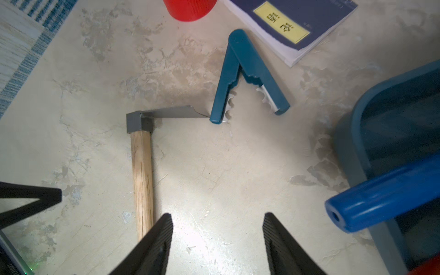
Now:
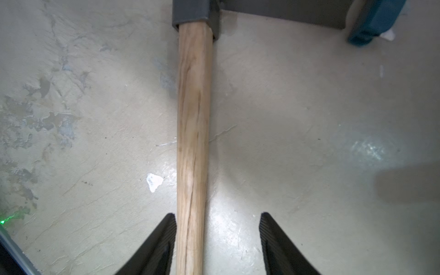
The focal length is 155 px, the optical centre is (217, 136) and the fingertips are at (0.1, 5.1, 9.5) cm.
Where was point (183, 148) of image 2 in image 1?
[136, 192]
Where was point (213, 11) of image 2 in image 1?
[145, 123]
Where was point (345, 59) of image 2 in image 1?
[213, 131]
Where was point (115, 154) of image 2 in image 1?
[104, 203]
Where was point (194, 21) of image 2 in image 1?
[135, 131]
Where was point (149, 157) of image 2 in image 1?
[123, 201]
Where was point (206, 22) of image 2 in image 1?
[141, 130]
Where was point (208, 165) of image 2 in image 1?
[155, 199]
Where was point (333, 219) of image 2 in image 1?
[225, 218]
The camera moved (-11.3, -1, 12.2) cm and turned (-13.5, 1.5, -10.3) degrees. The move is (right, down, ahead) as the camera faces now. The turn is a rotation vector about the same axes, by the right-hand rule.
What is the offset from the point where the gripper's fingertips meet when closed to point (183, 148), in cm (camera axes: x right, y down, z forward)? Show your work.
In image 1: (136, 192)
Lens distortion: small
Corrected for the turn = (136, 192) rotated by (13.5, -1.5, 10.3) degrees = (129, 139)
Disparity in x = 129 - 183 = -54 px
Pixels from centre = 129 - 217 = -88 px
Depth = (focal length × move right - pixels from centre × move ahead) / disparity = (155 × (-11.3) - (-88) × 12.2) / (-54) = (-1751.5 - (-1073.6)) / (-54) = -677.9 / (-54) = 12.6 cm
Right of the camera = (x - centre x) × depth / focal length = (183 - 217) × 12.6 / 155 = -2.8 cm
Down from the camera = (y - centre y) × depth / focal length = (148 - 136) × 12.6 / 155 = 1.0 cm
Offset = (right, down, depth) - fingertips = (-2.8, 1.0, 12.6) - (0.1, 5.1, 9.5) = (-2.9, -4.1, 3.1) cm
Between the fingers? no
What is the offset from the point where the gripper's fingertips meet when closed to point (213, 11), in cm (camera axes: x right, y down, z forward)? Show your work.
In image 1: (145, 123)
Lens distortion: small
Corrected for the turn = (145, 123) rotated by (13.5, -1.5, 10.3) degrees = (143, 70)
Disparity in x = 143 - 213 = -70 px
Pixels from centre = 143 - 217 = -74 px
Depth = (focal length × move right - pixels from centre × move ahead) / disparity = (155 × (-11.3) - (-74) × 12.2) / (-70) = (-1751.5 - (-902.8)) / (-70) = -848.7 / (-70) = 12.1 cm
Right of the camera ≈ -0.3 cm
Down from the camera ≈ -9.1 cm
Offset = (right, down, depth) - fingertips = (-0.3, -9.1, 12.1) - (0.1, 5.1, 9.5) = (-0.4, -14.2, 2.6) cm
Between the fingers? no
